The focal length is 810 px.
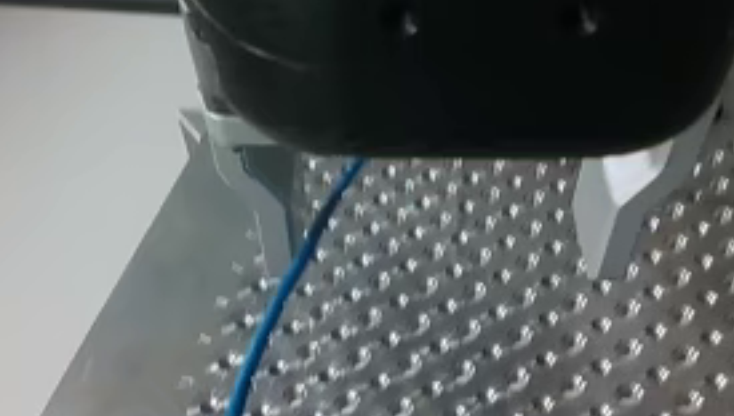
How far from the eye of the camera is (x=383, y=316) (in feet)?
1.07

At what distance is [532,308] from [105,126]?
1415mm

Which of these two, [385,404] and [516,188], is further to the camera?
[516,188]

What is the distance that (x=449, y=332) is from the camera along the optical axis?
1.046ft

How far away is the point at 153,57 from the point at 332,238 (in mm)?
1507

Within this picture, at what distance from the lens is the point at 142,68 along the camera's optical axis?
173.7cm

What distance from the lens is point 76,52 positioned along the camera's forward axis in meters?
1.80

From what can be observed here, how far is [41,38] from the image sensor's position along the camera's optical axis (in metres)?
1.85

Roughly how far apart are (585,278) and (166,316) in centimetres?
17.3

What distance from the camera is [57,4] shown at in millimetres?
626

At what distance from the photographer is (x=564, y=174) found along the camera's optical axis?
38.0 centimetres

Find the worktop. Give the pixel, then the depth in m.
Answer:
[609,401], 0.289 m

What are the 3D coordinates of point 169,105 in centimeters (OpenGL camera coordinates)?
(-39.6, 20.6, -163.5)

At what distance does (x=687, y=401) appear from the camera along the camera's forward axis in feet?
0.94

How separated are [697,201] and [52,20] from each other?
1831mm

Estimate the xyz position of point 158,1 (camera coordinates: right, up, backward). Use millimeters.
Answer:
(-154, 153, -605)

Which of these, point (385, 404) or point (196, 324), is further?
point (196, 324)

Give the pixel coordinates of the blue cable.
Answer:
(257, 348)

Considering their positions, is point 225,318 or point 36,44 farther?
point 36,44
